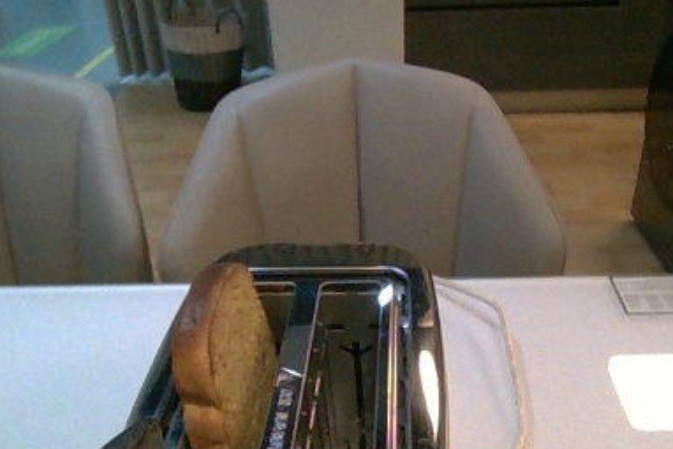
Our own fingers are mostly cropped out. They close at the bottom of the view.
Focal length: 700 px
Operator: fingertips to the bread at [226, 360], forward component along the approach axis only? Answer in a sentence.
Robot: In the gripper's forward direction, the gap from the tips to the bread at [226, 360] measures 19.8cm.
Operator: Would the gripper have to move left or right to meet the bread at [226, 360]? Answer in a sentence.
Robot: In this image, the bread at [226, 360] sits on the gripper's left.
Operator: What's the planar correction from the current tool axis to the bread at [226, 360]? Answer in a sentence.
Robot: In the gripper's own frame, pointing the fingers straight at the bread at [226, 360] calls for a shift of 8.8cm left and 12.8cm down.
